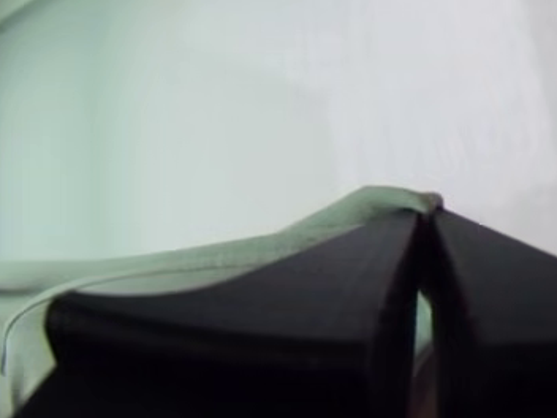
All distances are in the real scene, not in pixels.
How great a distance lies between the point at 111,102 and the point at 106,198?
0.17m

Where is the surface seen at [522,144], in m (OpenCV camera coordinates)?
(0.271, -0.067, 0.561)

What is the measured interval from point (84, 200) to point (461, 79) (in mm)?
695

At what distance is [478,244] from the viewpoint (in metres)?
0.07

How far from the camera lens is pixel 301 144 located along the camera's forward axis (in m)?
0.71

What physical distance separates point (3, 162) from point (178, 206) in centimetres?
57.0

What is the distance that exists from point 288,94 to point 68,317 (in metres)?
0.69

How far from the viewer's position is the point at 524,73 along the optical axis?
1.818 feet

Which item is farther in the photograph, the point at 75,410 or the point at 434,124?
the point at 434,124

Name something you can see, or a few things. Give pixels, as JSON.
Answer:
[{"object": "shirt", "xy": [146, 271]}]

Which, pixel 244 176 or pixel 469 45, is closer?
pixel 469 45

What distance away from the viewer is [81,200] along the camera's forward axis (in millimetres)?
968

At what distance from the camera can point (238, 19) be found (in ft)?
2.50

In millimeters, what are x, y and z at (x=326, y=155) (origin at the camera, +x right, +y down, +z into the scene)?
(62, -68, 694)

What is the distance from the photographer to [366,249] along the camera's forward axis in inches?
3.06

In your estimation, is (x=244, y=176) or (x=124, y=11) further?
(x=124, y=11)

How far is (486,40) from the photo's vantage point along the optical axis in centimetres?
57.4

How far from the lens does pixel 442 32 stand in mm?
603
